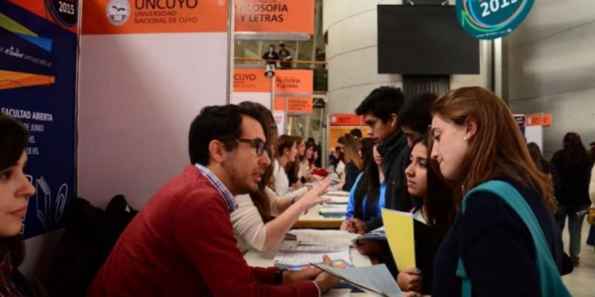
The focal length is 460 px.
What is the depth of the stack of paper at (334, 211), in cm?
397.9
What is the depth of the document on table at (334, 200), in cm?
489.3
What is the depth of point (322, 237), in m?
2.645
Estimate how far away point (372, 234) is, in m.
2.104
